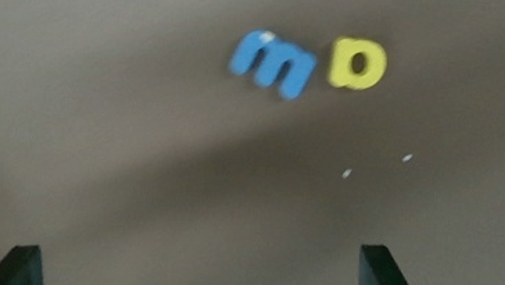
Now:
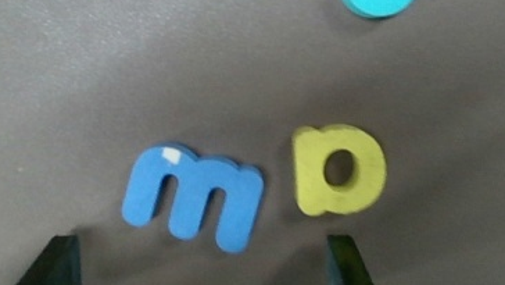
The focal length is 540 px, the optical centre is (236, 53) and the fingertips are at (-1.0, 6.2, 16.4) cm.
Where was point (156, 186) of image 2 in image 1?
[253, 54]
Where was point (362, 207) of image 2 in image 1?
[367, 87]
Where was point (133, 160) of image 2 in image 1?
[241, 36]
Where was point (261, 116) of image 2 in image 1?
[321, 25]
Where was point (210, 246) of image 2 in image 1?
[275, 94]
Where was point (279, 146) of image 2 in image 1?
[327, 44]
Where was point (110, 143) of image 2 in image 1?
[229, 24]
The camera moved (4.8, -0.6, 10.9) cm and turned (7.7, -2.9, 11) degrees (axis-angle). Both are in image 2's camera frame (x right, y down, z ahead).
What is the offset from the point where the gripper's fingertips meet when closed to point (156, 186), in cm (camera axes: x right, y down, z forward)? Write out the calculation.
Match in image 1: (253, 54)
Lens distortion: small
Corrected for the turn = (253, 54) rotated by (-7.7, 2.9, -11) degrees = (287, 121)
Parallax in x = 287 − 156 = 131 px
Pixels from centre = 287 − 236 = 51 px
Depth = (focal length × move right − pixels from centre × move ahead) / parallax = (540 × 4.8 − 51 × 10.9) / 131 = (2592 − 555.9) / 131 = 2036.1 / 131 = 15.5 cm
Right of the camera = (x − centre x) × depth / focal length = (156 − 236) × 15.5 / 540 = -2.3 cm
Down from the camera = (y − centre y) × depth / focal length = (186 − 53) × 15.5 / 540 = 3.8 cm
From the fingertips = (right, down, depth) − fingertips = (-2.3, 3.8, 15.5) − (-1.0, 6.2, 16.4) = (-1.3, -2.4, -0.9) cm
Between the fingers? no
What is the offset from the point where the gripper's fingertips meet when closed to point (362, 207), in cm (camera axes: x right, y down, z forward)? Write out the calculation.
Match in image 1: (367, 87)
Lens distortion: small
Corrected for the turn = (367, 87) rotated by (-7.7, 2.9, -11) degrees = (410, 132)
Parallax in y = 132 − 207 = -75 px
Pixels from centre = 132 − 53 = 79 px
Depth = (focal length × move down − pixels from centre × move ahead) / parallax = (540 × (-0.6) − 79 × 10.9) / (-75) = (-324 − 861.1) / (-75) = -1185.1 / (-75) = 15.8 cm
Right of the camera = (x − centre x) × depth / focal length = (362 − 236) × 15.8 / 540 = 3.7 cm
Down from the camera = (y − centre y) × depth / focal length = (207 − 53) × 15.8 / 540 = 4.5 cm
From the fingertips = (right, down, depth) − fingertips = (3.7, 4.5, 15.8) − (-1.0, 6.2, 16.4) = (4.7, -1.7, -0.6) cm
Between the fingers? maybe
